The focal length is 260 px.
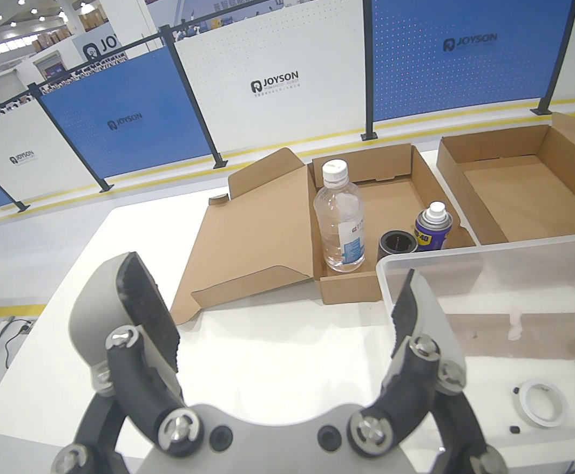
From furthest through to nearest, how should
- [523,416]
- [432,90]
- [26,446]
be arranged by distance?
[432,90], [26,446], [523,416]

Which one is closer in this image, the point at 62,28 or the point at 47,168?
the point at 62,28

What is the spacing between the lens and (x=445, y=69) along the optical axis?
2111 millimetres

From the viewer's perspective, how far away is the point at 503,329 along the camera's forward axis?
32.0cm

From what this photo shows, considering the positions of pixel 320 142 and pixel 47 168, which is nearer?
pixel 320 142

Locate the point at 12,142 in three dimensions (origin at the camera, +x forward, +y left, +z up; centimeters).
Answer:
(267.3, 312.5, 110.3)

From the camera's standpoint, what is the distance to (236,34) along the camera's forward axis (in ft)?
6.598

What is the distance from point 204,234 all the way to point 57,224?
3195mm

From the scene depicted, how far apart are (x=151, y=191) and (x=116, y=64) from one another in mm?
1127

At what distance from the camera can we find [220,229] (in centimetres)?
56.0

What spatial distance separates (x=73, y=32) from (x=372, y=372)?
3.496 meters

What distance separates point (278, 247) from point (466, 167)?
17.37 inches

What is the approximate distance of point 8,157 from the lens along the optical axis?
2808 mm

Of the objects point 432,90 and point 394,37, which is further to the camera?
point 432,90

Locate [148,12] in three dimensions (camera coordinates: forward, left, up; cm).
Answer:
(207.9, 114.6, 186.3)

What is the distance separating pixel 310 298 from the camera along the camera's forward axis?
411 millimetres

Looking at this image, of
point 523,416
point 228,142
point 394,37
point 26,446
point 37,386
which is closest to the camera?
point 523,416

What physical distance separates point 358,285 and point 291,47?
2293 mm

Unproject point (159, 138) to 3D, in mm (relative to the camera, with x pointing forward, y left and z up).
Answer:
(2608, 1309, 1009)

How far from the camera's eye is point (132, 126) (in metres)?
2.526

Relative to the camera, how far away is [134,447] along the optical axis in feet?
0.980

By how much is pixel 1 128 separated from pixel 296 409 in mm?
4115

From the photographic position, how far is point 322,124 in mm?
2485
